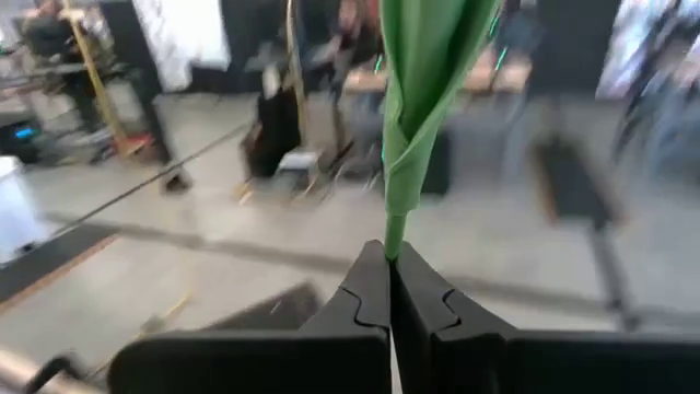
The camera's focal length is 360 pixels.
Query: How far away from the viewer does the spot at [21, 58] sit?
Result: 3469 millimetres.
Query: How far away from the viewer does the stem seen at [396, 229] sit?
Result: 95 millimetres.
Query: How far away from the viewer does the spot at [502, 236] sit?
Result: 2146 millimetres.
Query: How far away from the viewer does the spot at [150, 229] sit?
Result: 2642 millimetres.
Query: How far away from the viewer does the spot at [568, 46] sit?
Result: 3322 millimetres.
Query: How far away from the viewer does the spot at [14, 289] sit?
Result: 2153 millimetres.
